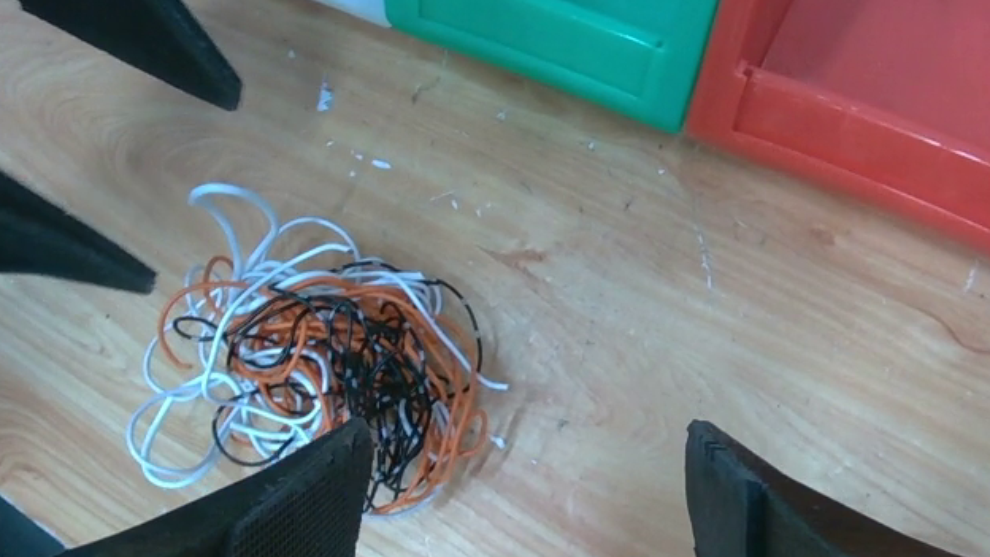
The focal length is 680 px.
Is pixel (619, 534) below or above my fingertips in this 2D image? Below
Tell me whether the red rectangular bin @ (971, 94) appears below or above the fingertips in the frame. Above
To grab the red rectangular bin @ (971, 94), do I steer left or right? Right
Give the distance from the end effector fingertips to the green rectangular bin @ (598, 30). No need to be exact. 15 centimeters
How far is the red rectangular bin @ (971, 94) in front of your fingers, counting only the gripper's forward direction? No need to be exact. 14 centimeters
